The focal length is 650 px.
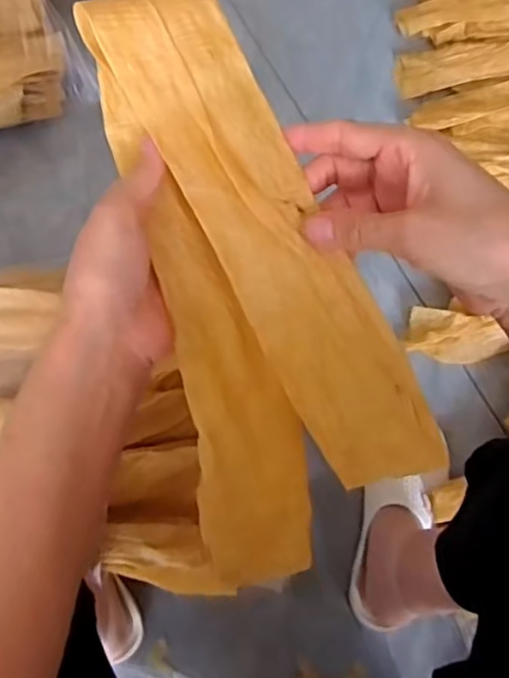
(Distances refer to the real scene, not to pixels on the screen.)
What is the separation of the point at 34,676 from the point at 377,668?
22.44 inches

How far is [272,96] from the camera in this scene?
3.088 feet

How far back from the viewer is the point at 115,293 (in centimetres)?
30.3

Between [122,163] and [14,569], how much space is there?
0.662 feet

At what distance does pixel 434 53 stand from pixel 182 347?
0.778m

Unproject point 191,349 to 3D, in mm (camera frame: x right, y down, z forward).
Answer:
(-36, 4, 358)

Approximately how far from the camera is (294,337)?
13.50 inches

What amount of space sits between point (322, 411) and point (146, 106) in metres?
0.183

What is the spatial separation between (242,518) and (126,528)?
0.220 m

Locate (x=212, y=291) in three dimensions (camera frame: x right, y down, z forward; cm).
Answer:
(-2.4, -2.8, 35.5)

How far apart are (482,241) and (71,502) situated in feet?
0.705

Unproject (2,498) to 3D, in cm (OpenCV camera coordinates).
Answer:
(-11.2, 6.9, 28.9)

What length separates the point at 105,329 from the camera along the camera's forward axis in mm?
303

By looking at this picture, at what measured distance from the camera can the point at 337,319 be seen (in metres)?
0.343

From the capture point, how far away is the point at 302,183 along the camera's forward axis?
32.9 centimetres

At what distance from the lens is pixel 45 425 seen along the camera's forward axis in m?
0.294

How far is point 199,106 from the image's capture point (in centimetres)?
32.0

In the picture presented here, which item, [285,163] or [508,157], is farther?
[508,157]

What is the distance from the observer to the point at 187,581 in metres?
0.614
